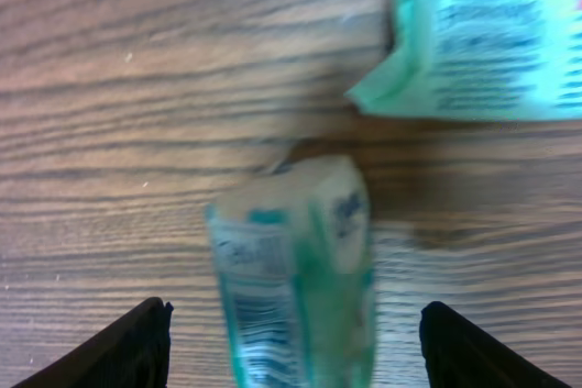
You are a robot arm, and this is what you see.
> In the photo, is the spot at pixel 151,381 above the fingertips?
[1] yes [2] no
2
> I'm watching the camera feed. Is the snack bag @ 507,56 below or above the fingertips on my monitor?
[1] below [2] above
2
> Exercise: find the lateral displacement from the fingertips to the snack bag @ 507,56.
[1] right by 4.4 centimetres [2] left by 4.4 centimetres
1
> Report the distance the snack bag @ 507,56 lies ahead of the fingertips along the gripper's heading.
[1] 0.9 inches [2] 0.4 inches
2
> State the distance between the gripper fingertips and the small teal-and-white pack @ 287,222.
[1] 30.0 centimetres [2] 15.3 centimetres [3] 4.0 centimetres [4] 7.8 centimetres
3
